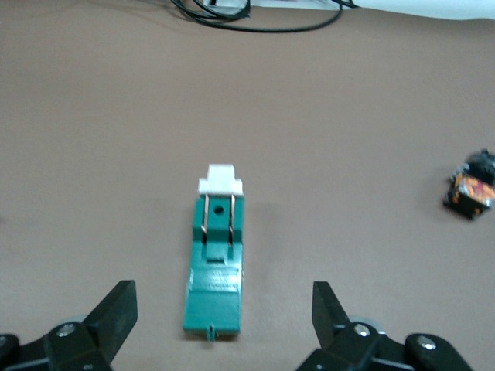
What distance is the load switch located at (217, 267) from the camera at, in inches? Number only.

9.5

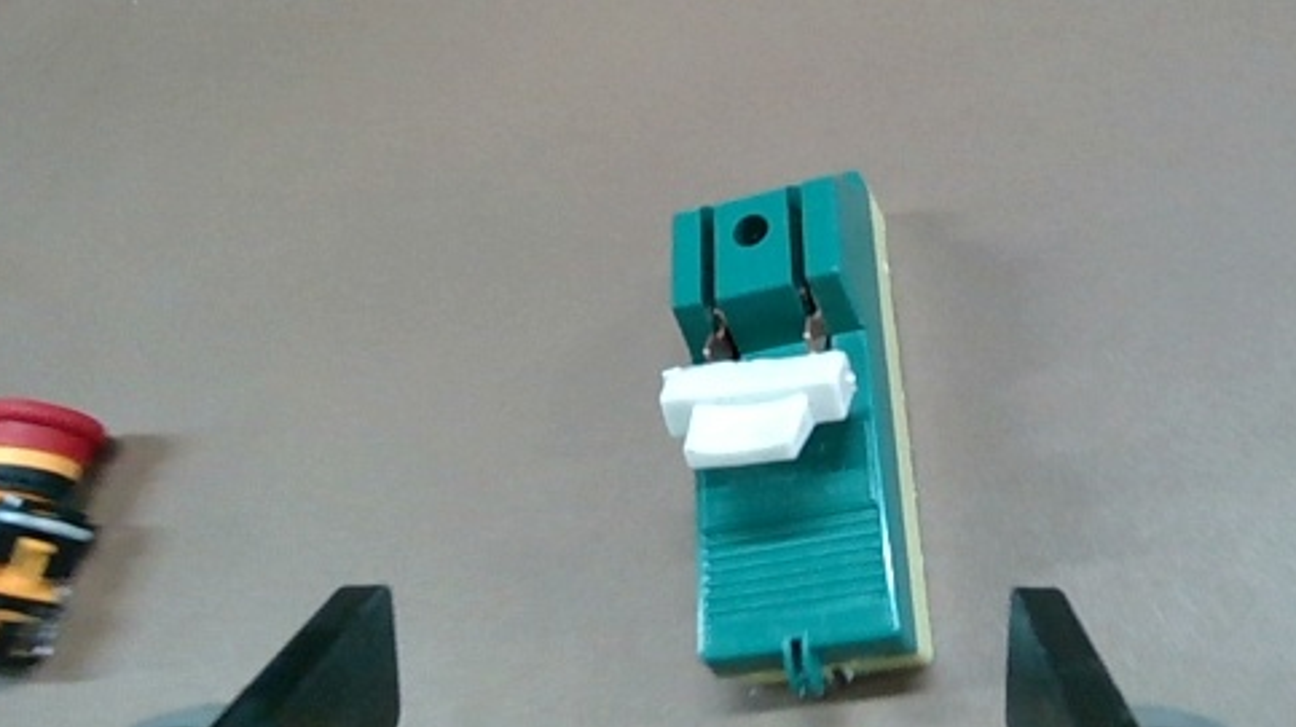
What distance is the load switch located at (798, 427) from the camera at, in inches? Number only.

7.9

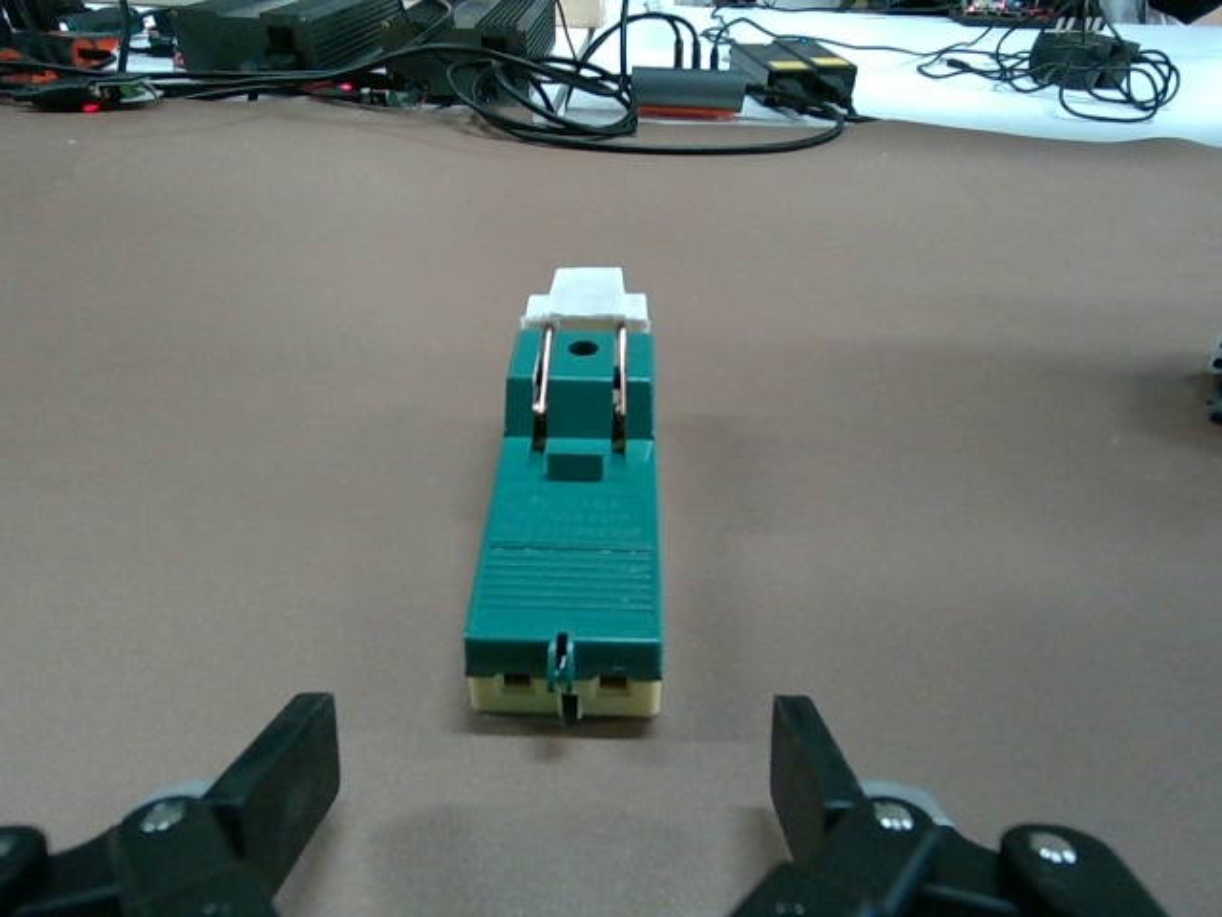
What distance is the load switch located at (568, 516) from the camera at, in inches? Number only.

7.3

